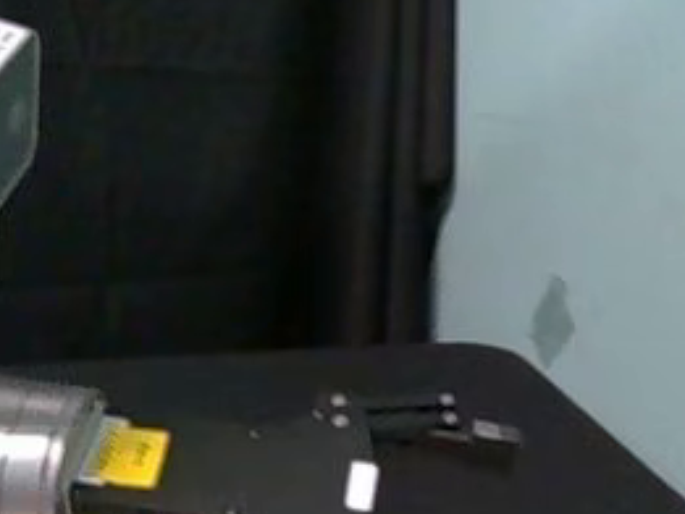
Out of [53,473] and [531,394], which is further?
[531,394]

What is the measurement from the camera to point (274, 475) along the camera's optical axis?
13.86 inches

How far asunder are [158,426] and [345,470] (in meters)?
0.07

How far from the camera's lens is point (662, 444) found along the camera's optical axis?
0.65 meters

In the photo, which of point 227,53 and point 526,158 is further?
point 227,53

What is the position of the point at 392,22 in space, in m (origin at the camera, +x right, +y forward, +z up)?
(0.047, 0.941, 0.205)

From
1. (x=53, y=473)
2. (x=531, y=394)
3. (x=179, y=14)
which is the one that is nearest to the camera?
(x=53, y=473)

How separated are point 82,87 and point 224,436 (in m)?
0.60

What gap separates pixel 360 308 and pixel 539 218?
249 mm

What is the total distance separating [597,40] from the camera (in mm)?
712

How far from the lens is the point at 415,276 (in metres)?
1.01

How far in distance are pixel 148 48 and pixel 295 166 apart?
16.6cm

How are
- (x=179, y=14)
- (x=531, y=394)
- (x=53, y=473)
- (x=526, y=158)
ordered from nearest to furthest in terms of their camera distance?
1. (x=53, y=473)
2. (x=531, y=394)
3. (x=526, y=158)
4. (x=179, y=14)

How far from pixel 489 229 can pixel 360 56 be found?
197 mm

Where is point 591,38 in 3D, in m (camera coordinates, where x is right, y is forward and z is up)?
(0.174, 0.720, 0.153)

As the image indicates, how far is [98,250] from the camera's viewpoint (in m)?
0.94

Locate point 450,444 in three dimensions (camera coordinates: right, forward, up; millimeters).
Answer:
(40, 381, -70)

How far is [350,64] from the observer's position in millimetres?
965

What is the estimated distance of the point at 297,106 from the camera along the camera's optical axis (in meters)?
0.98

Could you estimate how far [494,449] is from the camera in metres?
0.38

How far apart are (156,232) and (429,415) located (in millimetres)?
614

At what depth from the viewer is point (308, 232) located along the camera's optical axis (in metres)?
1.02
